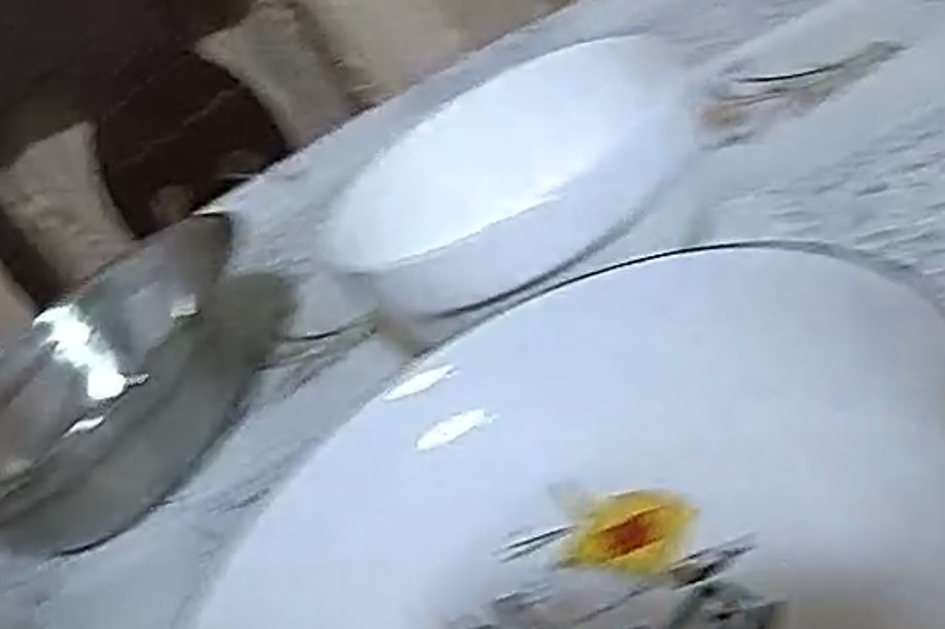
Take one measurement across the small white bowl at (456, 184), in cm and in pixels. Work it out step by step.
Actual size ≈ 10.9 cm
Edges: (323, 260), (695, 113)
Size in the image = √((695 - 323)² + (260 - 113)²) = 400 px
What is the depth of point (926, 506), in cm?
18.5
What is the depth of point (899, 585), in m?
0.18
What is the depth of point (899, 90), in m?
0.32
